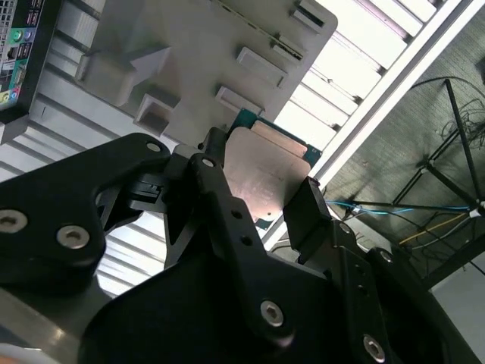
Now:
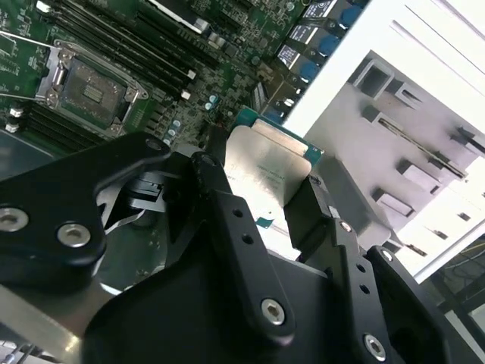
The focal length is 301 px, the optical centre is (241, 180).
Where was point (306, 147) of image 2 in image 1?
moved
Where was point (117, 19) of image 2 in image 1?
out of view
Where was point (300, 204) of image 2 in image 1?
on the gripper
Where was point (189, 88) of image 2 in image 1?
out of view
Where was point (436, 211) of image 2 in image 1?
[299, 118]
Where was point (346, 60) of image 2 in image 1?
out of view
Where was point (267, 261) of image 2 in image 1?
on the gripper
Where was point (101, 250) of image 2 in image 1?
on the gripper
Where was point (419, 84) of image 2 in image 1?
out of view
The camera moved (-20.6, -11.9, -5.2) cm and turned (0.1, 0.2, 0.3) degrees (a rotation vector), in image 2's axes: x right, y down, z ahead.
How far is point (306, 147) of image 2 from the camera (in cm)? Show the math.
Match in image 1: it moved, so can't triangulate
Depth ≈ 13.9 cm
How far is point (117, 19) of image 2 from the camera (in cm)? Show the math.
Match in image 1: out of view, so can't triangulate
Depth ≈ 29.0 cm
